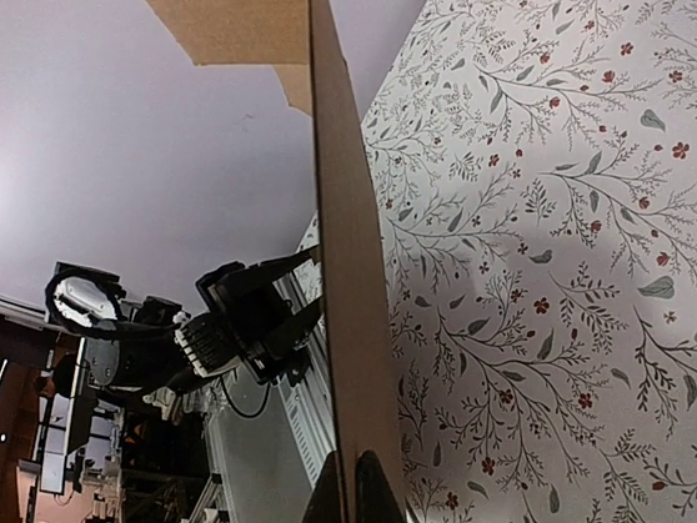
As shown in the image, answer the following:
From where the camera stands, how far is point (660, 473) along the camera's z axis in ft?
0.787

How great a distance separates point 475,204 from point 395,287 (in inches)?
6.57

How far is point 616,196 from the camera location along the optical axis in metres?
0.341

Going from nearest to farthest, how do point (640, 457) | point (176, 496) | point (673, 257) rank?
point (640, 457)
point (673, 257)
point (176, 496)

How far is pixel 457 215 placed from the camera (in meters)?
0.524

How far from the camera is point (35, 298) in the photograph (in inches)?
31.10

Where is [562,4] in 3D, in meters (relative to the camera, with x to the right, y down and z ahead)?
(0.279, -0.331, 0.434)

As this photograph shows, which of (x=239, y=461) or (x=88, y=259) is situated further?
(x=239, y=461)

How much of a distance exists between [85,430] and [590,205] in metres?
1.288

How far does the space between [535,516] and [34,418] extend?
15.722 ft

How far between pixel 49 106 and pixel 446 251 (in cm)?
74.4

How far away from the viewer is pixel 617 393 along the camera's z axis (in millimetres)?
295

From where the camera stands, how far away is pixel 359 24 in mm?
765

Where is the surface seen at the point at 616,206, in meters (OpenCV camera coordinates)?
(0.248, -0.049, 0.339)

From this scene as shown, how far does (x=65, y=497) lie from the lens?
2.711 m

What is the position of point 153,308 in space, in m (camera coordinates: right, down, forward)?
(-0.204, 0.051, 0.413)

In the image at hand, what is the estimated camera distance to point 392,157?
0.689m

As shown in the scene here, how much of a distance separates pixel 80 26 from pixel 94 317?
0.537 metres

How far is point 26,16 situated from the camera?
527 millimetres

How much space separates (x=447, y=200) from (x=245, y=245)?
511 mm

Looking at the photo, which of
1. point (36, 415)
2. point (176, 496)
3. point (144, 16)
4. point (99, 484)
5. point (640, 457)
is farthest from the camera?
point (36, 415)

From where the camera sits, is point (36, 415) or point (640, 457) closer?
point (640, 457)

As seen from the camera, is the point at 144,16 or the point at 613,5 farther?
the point at 144,16
